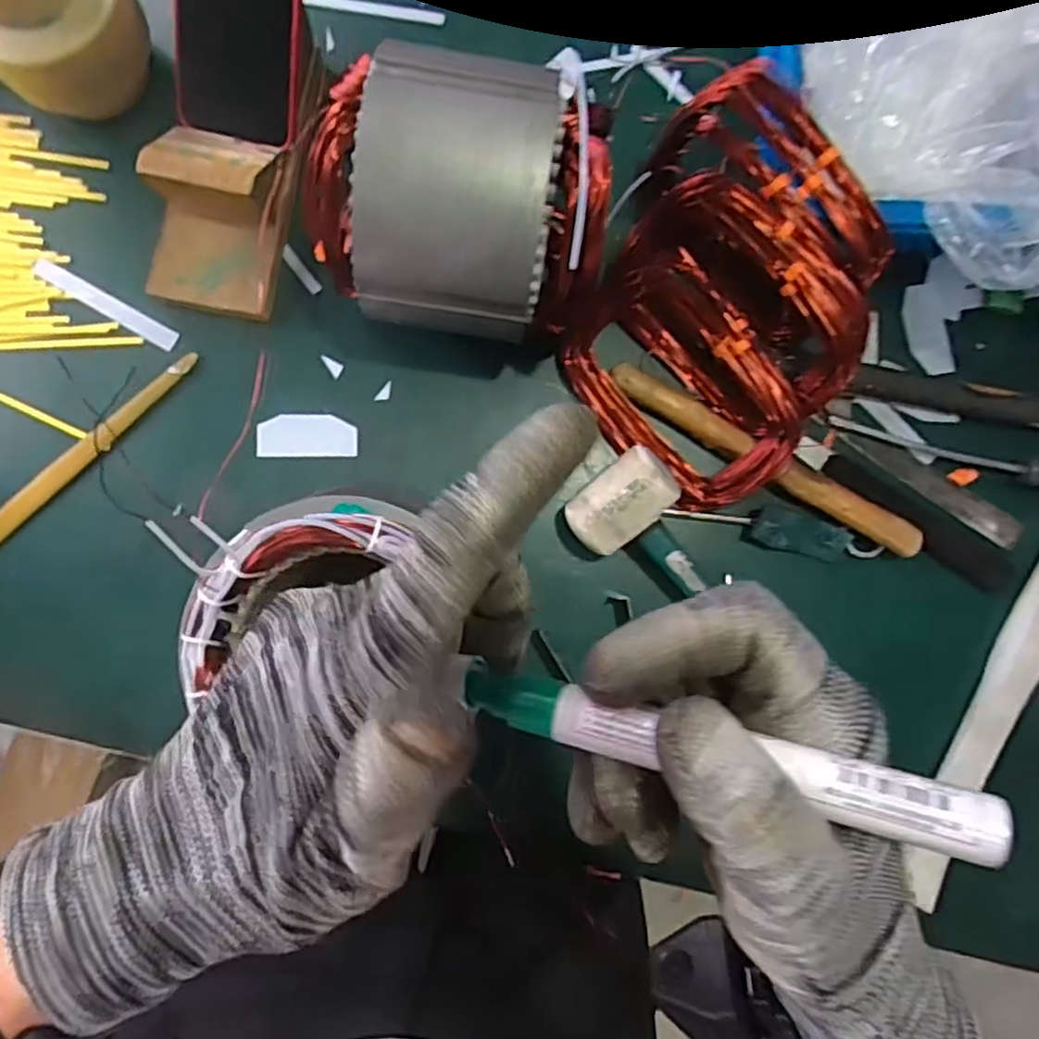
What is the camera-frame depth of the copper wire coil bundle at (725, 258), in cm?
49.8
